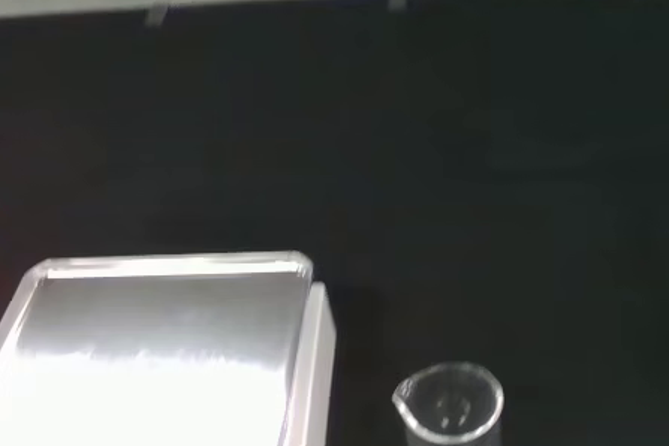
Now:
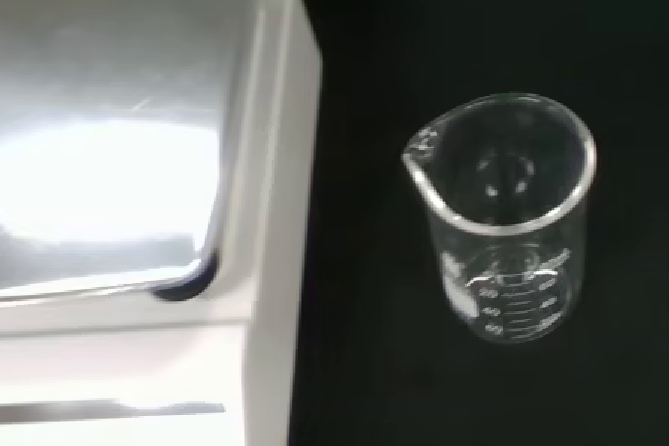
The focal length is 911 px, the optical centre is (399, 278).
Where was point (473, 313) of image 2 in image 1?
out of view
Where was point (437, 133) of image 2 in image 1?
[413, 383]
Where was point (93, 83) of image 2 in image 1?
[205, 346]
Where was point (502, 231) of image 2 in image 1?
[449, 440]
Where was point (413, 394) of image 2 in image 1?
out of view
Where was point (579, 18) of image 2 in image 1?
[501, 314]
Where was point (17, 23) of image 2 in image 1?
[157, 308]
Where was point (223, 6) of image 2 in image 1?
[286, 303]
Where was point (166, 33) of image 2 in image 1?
[251, 318]
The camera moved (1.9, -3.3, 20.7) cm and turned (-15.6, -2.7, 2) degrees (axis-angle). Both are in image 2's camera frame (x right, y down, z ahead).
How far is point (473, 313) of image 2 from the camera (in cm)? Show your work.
In image 1: out of view, so can't triangulate
Estimated depth ≈ 31.5 cm
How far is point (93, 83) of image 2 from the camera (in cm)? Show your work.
In image 1: (205, 346)
Lens distortion: small
Corrected for the turn = (205, 346) rotated by (15.6, 2.7, -2) degrees = (245, 102)
Parallax in x = 245 − 93 = 152 px
Pixels from centre = 245 − 399 = -154 px
Depth = (focal length × move right − pixels from centre × move ahead) ÷ parallax = (911 × 1.9 − (-154) × 20.7) ÷ 152 = (1730.9 − (-3187.8)) ÷ 152 = 4918.7 ÷ 152 = 32.4 cm
